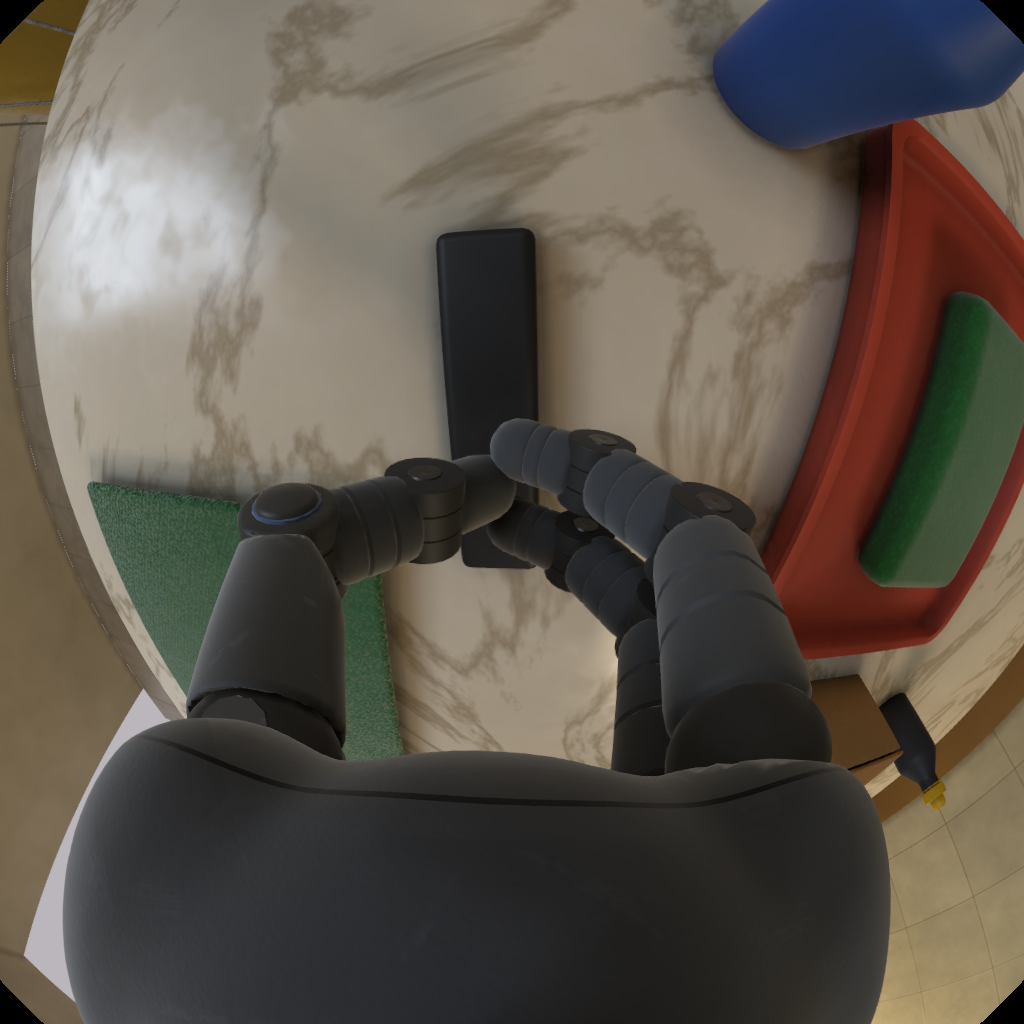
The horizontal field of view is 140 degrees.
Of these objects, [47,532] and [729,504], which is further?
[47,532]

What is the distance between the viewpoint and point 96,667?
1589mm

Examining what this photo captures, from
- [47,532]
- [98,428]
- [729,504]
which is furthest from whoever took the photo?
[47,532]

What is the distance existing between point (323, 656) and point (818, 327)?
0.242m

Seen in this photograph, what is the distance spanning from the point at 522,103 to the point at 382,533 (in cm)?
18.1

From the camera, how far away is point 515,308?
0.491ft

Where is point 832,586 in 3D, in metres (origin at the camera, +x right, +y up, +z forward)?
(0.230, -0.054, 0.236)

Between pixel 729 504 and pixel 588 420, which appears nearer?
pixel 729 504

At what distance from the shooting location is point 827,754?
3.7 cm

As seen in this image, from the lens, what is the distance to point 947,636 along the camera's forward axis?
298 mm

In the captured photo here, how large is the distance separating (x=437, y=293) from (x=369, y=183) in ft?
0.203

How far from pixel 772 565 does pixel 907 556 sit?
0.101 meters

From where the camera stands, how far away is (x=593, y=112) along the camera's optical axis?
0.117 metres

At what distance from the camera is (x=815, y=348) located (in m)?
0.164

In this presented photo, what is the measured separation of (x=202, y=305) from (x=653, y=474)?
0.734 feet

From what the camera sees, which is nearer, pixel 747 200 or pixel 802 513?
pixel 747 200

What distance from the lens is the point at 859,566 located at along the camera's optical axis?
0.746ft

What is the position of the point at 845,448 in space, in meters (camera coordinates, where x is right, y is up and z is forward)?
(0.165, 0.031, 0.160)

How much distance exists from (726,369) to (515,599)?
0.562 feet

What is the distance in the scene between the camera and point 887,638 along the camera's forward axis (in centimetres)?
24.3

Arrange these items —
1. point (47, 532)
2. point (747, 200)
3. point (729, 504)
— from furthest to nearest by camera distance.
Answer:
point (47, 532) → point (747, 200) → point (729, 504)

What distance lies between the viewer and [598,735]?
327 mm

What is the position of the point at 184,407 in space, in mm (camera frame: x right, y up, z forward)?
(-186, 59, 182)
